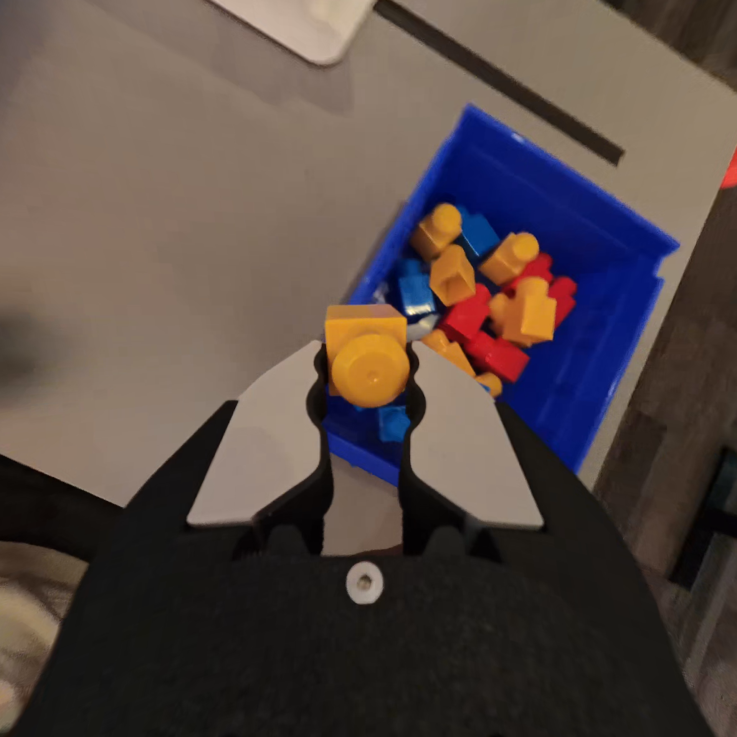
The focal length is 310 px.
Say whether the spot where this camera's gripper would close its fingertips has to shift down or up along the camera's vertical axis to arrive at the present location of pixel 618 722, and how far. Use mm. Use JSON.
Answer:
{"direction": "down", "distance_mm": 52}

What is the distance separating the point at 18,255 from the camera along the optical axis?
0.286 metres

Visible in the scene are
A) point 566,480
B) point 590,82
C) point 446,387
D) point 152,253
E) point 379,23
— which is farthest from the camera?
point 590,82

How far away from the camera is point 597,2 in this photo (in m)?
0.378

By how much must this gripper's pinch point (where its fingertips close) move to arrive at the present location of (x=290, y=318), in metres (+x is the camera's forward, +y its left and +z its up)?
(0.173, 0.080, 0.042)

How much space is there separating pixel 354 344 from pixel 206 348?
0.831 ft

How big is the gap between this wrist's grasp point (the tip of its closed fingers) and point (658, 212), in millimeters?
460

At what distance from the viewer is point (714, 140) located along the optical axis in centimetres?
39.0

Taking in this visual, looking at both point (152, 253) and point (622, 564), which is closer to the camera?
point (622, 564)

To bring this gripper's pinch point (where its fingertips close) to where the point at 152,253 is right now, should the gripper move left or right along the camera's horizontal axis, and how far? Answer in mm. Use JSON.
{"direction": "left", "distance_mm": 210}

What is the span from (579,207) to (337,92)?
0.903ft

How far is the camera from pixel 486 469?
72 millimetres

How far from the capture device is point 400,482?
8.0 centimetres

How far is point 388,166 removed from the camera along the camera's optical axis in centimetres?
33.7

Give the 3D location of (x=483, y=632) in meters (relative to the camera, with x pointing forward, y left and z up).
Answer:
(0.044, -0.016, -0.038)

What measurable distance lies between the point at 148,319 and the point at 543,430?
386 mm

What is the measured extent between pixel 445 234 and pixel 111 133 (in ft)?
1.114

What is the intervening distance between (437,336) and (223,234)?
238 millimetres

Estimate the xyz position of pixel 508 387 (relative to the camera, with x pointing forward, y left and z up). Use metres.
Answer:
(0.340, -0.154, -0.021)

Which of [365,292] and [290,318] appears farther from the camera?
[290,318]

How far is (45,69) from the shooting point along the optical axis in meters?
0.296

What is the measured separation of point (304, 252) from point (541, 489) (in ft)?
1.020

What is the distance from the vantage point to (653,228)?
0.255 meters

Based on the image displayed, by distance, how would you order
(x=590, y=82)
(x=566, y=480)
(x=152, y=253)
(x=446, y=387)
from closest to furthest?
(x=566, y=480) → (x=446, y=387) → (x=152, y=253) → (x=590, y=82)

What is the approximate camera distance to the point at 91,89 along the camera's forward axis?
11.85 inches

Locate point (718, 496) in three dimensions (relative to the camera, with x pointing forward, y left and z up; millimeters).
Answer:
(1174, -1330, -485)

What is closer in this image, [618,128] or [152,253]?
[152,253]
